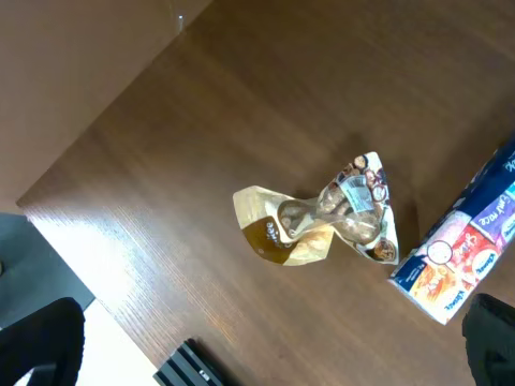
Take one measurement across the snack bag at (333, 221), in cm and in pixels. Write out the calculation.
Real size ≈ 18.0 cm
Endpoints: (251, 245), (389, 206)
Size in the image = √((389 − 251)² + (245 − 206)²) = 143 px
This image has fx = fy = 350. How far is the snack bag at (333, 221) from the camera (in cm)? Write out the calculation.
Distance = focal length × real size / size in the image = 350 × 18.0 / 143 = 44.1 cm
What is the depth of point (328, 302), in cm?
46.2
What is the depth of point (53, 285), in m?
1.407
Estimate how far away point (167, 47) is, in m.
0.580
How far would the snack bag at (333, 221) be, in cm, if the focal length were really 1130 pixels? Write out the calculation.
Distance = focal length × real size / size in the image = 1130 × 18.0 / 143 = 142.2 cm
